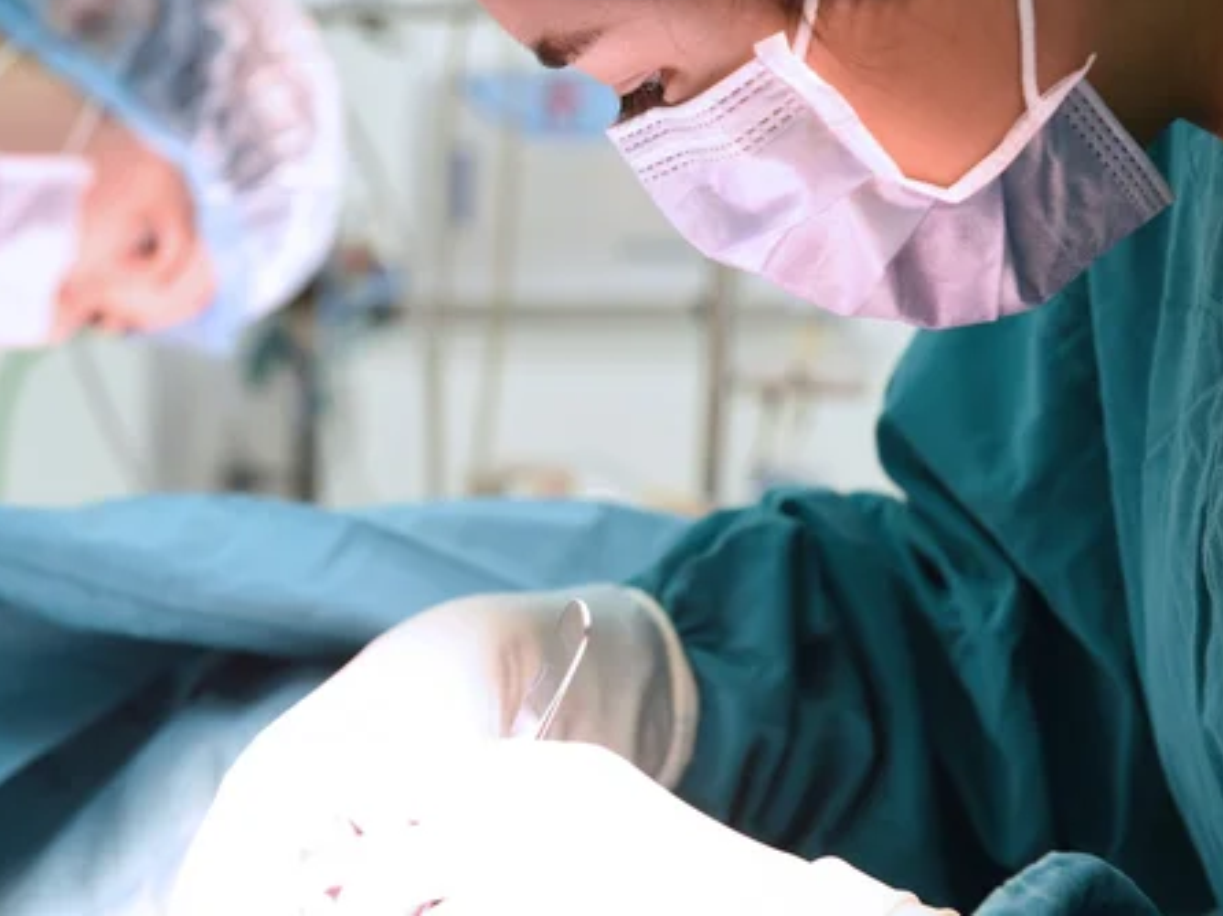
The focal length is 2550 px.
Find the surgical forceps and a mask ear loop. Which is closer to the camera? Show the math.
Surgical forceps: at (577, 645), depth ≈ 77.6 cm
Mask ear loop: at (1026, 26), depth ≈ 67.5 cm
Depths: 67.5 < 77.6
Closer: mask ear loop
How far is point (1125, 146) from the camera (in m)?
0.693
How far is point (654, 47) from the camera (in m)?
0.703
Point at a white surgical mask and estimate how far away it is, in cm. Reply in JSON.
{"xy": [878, 218], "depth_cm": 71.0}
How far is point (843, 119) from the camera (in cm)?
69.1
